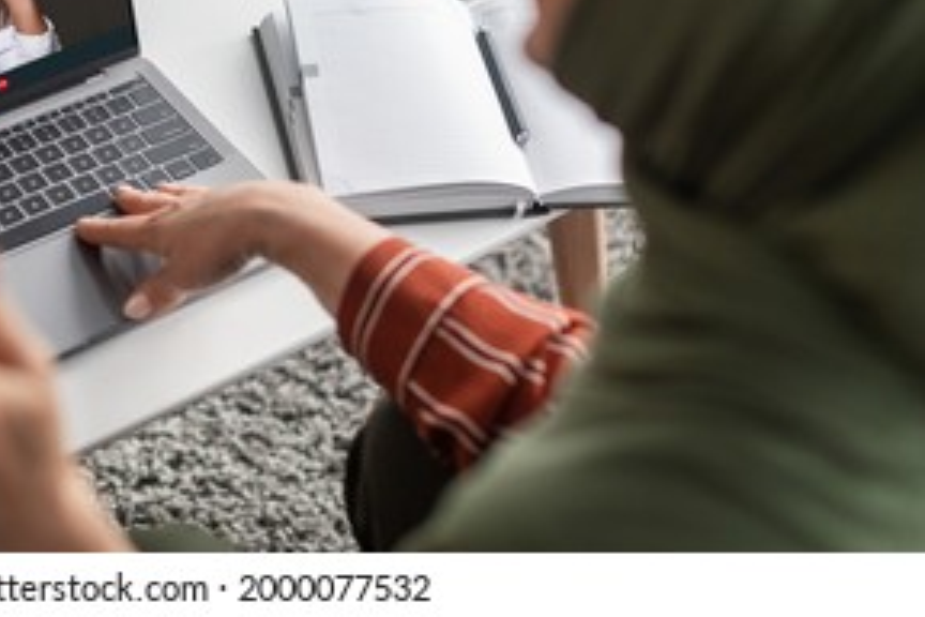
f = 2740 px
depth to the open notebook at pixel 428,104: 1.6 meters
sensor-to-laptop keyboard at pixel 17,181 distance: 1.6 meters
